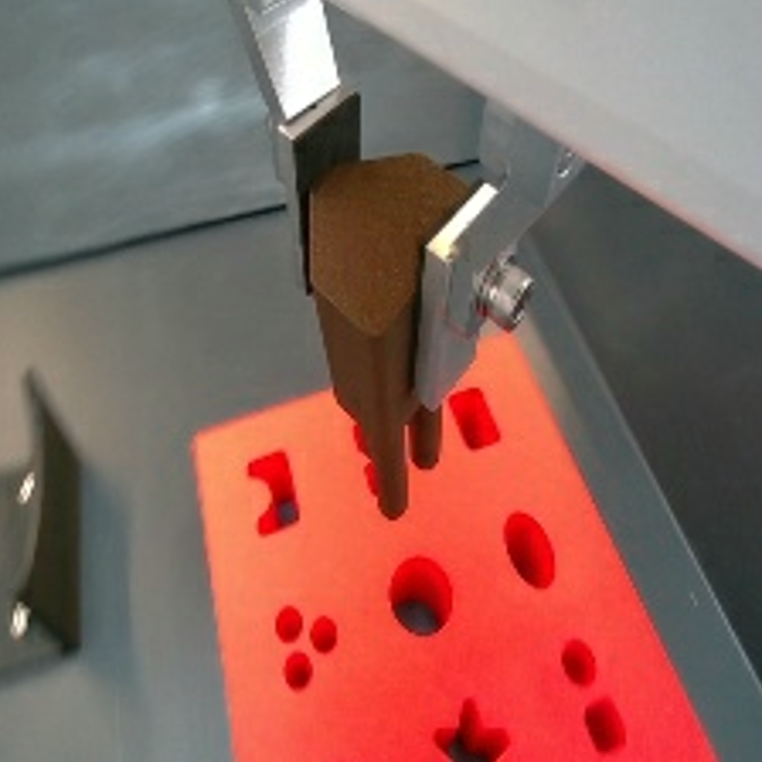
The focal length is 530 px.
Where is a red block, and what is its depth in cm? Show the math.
Location: (498, 624)
Opposite edges: (229, 689), (619, 567)
Size in pixels = √((619 − 229)² + (689 − 567)²) = 409 px
Actual size ≈ 22.2 cm
Depth = focal length × actual size / size in pixels = 530 × 22.2 / 409 = 28.8 cm
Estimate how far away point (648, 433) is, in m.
0.383
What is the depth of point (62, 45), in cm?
45.2
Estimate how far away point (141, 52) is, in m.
0.464
